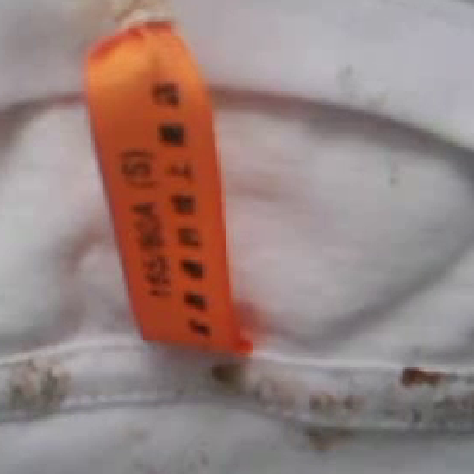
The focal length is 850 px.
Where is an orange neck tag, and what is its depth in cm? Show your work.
Location: (161, 188)
Endpoints: (107, 203), (223, 183)
Size in the image = sqrt((223 - 107)^2 + (203 - 183)^2) = 118 px
True size ≈ 1.4 cm
Depth = focal length * true size / size in the image = 850 * 1.4 / 118 = 10.1 cm
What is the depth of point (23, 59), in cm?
11.0
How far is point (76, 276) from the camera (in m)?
0.118
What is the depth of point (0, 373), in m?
0.122
